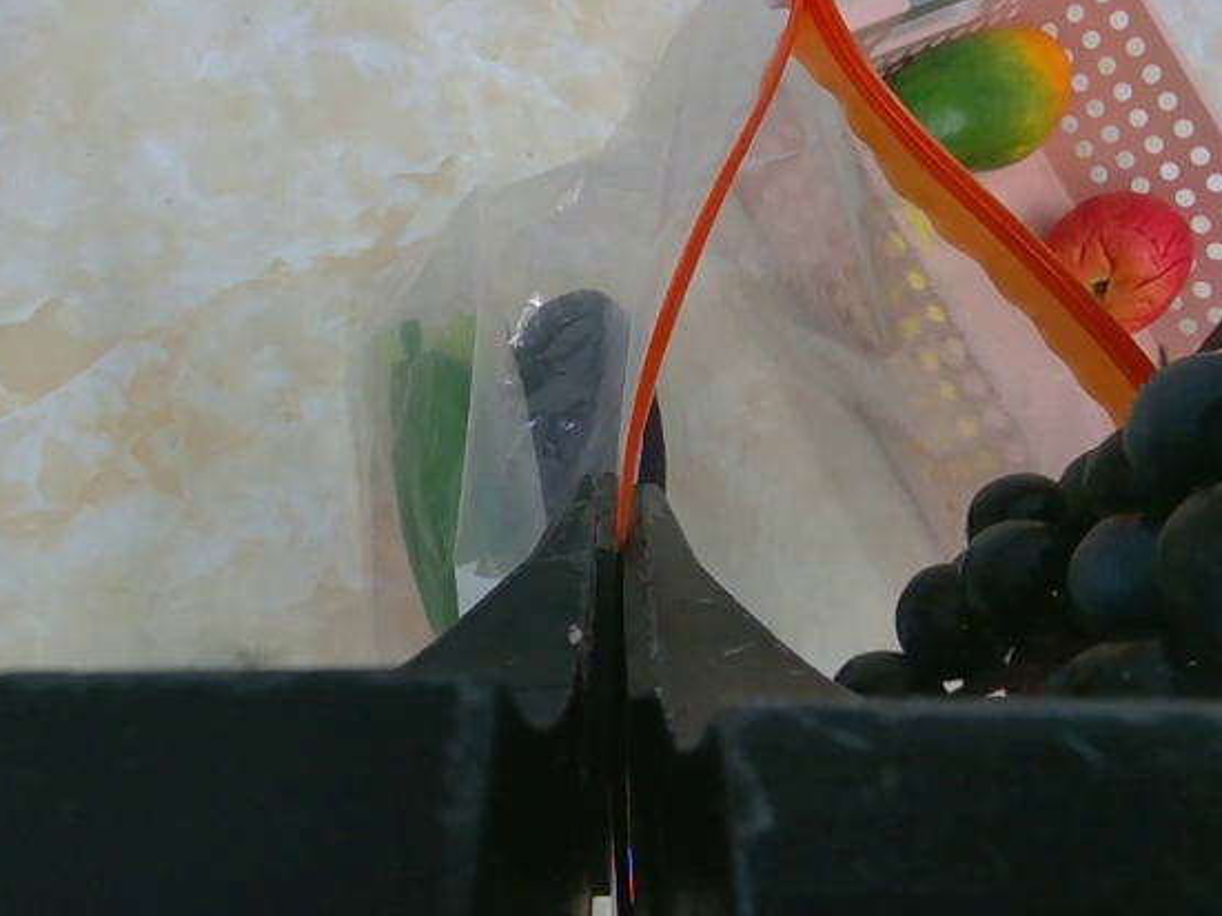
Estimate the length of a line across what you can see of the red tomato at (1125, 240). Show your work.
Real span ≈ 6.2 cm
Edge pixels: (1086, 200), (1178, 296)
Apparent span = √((1178 − 1086)² + (296 − 200)²) = 133 px
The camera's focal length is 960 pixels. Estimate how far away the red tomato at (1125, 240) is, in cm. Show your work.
Depth = focal length × real span / apparent span = 960 × 6.2 / 133 = 44.8 cm
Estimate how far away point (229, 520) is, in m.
0.31
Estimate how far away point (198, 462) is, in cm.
31.1
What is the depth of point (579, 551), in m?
0.11
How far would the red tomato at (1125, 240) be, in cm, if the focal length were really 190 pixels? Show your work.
Depth = focal length × real span / apparent span = 190 × 6.2 / 133 = 8.9 cm
